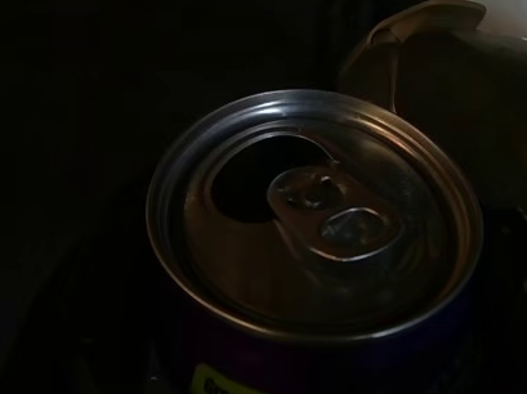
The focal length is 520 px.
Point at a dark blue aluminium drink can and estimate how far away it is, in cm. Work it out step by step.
Pixel: (313, 225)
Edges: (161, 265), (476, 265)
Size in pixels = 476 - 161 = 315 px
Real size ≈ 4.4 cm
Distance from the camera = focal length * real size / size in pixels = 520 * 4.4 / 315 = 7.3 cm
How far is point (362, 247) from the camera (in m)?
0.075
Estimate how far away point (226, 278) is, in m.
0.072
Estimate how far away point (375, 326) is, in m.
0.067
